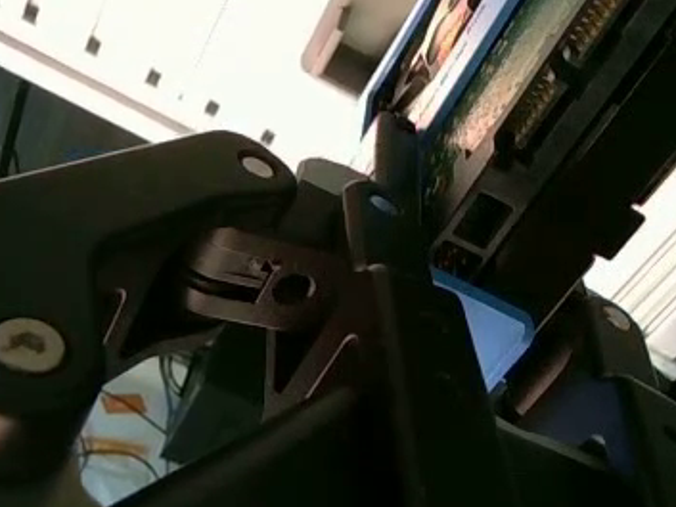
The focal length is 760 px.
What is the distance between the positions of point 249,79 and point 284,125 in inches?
1.43

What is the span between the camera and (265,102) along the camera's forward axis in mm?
490

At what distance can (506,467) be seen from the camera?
7.8 centimetres

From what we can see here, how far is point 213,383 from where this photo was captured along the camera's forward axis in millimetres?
1263

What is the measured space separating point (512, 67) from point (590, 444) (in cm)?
6.2

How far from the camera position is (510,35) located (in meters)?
0.135

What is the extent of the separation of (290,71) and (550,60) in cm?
38.0

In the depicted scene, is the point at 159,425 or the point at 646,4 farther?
the point at 159,425

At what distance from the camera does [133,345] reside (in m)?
0.102

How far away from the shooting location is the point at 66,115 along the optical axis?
1.423 m

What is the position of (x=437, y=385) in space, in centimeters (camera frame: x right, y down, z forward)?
(1.1, 1.5, 8.3)

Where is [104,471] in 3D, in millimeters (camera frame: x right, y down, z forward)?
(-515, 484, 1725)

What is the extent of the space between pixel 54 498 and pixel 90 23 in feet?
1.476

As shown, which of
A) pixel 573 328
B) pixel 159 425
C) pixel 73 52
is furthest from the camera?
pixel 159 425

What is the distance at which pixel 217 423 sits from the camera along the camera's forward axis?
4.349 feet

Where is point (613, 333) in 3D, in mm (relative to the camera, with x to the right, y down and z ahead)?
(45, 13, 121)

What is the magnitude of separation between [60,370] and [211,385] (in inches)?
48.48

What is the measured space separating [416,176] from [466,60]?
30 mm

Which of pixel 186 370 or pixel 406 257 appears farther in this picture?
pixel 186 370

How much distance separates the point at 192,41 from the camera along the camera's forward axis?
472 millimetres

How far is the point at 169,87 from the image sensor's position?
1.609 ft

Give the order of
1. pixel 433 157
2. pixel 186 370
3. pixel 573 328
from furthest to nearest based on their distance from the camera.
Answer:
pixel 186 370, pixel 433 157, pixel 573 328
